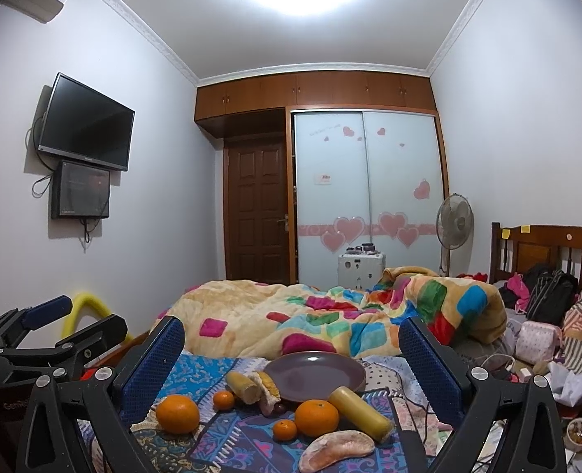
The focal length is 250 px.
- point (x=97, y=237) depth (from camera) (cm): 121.0
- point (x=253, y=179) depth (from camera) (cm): 301.1
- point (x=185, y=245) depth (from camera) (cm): 234.4
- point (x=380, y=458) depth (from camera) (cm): 20.9
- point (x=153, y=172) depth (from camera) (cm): 180.0
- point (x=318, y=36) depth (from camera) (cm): 174.1
